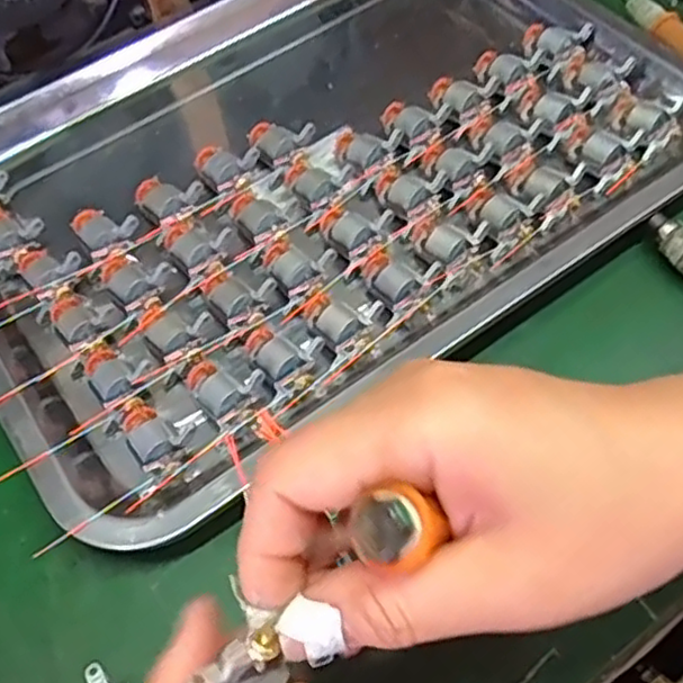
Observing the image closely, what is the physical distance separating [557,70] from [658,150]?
2.83 inches

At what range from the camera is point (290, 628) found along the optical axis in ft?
0.55

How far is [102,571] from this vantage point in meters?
0.27

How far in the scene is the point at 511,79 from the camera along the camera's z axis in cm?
37.2

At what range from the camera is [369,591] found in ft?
0.53

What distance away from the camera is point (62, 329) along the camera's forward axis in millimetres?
312

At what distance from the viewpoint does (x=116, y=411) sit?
29.2 cm

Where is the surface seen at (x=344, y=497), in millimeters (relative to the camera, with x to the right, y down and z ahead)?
(1, 34, 159)

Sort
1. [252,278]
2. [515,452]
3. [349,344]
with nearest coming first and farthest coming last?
1. [515,452]
2. [349,344]
3. [252,278]

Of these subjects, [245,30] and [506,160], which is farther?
[245,30]

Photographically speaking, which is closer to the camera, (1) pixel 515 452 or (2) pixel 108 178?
(1) pixel 515 452

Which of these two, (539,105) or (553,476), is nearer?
(553,476)

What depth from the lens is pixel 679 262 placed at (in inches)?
12.43

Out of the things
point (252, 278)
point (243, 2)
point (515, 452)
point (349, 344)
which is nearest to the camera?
point (515, 452)

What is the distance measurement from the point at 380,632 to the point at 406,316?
6.58 inches

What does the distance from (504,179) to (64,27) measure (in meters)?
0.26

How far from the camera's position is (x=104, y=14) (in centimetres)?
41.9

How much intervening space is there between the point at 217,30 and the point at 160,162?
9.1 cm

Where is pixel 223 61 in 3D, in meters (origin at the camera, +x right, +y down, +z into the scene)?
(-0.077, -0.181, 0.485)

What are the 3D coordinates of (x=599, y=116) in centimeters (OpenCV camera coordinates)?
(12.8, -11.2, 37.0)

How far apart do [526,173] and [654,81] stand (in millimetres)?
97

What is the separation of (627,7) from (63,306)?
0.33m

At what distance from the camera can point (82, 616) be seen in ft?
0.86
